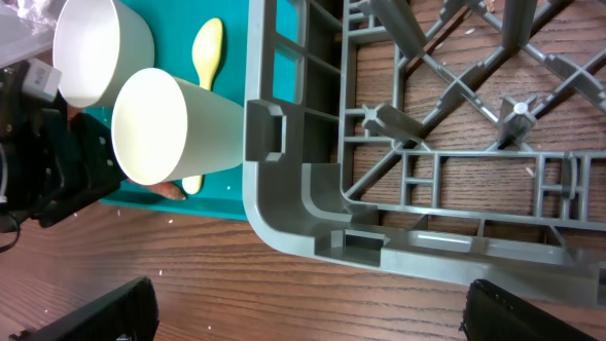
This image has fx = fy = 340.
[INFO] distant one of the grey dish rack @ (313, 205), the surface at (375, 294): the surface at (375, 294)
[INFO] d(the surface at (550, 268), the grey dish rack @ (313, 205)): 0.114 m
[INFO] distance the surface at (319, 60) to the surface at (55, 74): 0.238 m
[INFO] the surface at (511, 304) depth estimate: 0.075 m
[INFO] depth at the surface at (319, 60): 0.201 m
